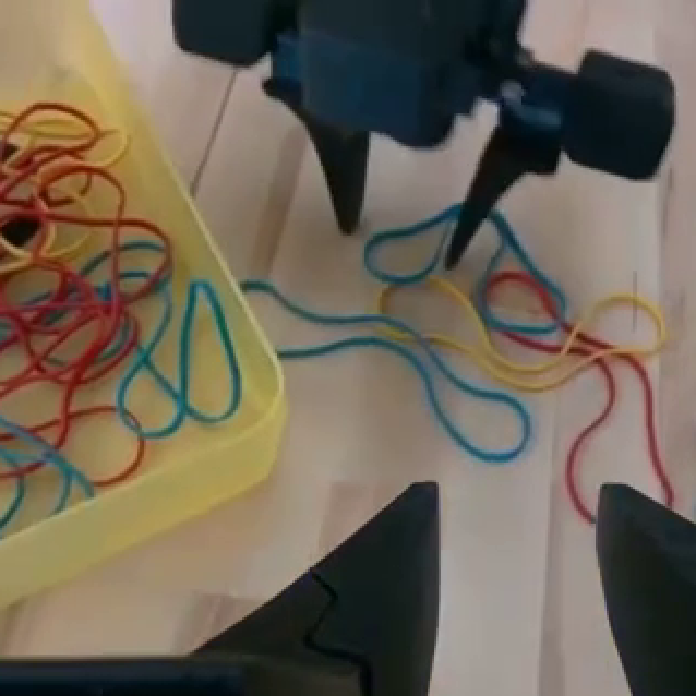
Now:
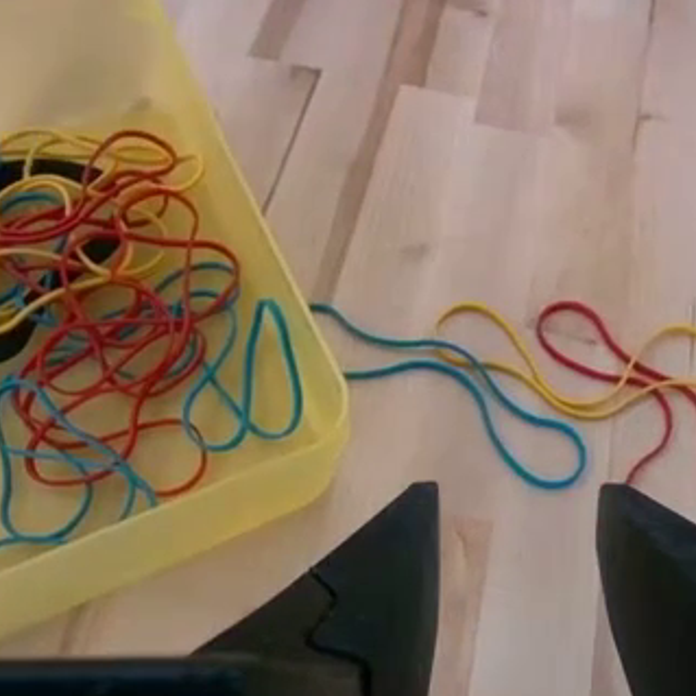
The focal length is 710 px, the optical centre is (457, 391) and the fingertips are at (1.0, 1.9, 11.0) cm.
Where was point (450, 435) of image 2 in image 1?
[393, 410]
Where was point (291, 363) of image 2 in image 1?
[227, 344]
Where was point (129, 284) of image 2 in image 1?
[53, 267]
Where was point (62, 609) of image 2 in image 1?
out of view
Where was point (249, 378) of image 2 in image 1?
[186, 361]
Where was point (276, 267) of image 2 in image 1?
[205, 247]
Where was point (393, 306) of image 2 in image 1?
[333, 282]
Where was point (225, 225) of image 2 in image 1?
[153, 203]
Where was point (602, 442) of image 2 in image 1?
[546, 413]
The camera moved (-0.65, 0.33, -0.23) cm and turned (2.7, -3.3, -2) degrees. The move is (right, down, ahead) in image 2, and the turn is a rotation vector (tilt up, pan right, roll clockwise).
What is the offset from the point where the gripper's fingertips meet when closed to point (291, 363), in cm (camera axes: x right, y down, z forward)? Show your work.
Match in image 1: (227, 344)
Lens distortion: small
Corrected for the turn = (227, 344) rotated by (-2.7, 3.3, 2) degrees = (273, 371)
Disparity in x = 273 - 291 = -18 px
Pixels from centre = 273 - 457 = -184 px
Depth = (focal length · move right - pixels from centre · move ahead) / disparity = (710 · (-0.65) - (-184) · (-0.23)) / (-18) = (-461.5 - 42.32) / (-18) = -503.82 / (-18) = 28.0 cm
Right of the camera = (x - centre x) · depth / focal length = (291 - 457) · 28.0 / 710 = -6.5 cm
Down from the camera = (y - centre y) · depth / focal length = (363 - 391) · 28.0 / 710 = -1.1 cm
From the fingertips = (right, down, depth) - fingertips = (-6.5, -1.1, 28.0) - (1.0, 1.9, 11.0) = (-7.5, -3.0, 17.0) cm
Between the fingers? no
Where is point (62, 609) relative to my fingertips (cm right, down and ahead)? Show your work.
Match in image 1: out of view, so can't triangulate
Depth ≈ 24.7 cm
Right of the camera ≈ -13.9 cm
Down from the camera ≈ 7.7 cm
From the fingertips = (right, down, depth) - fingertips = (-13.9, 7.7, 24.7) - (1.0, 1.9, 11.0) = (-14.9, 5.8, 13.7) cm
Between the fingers? no
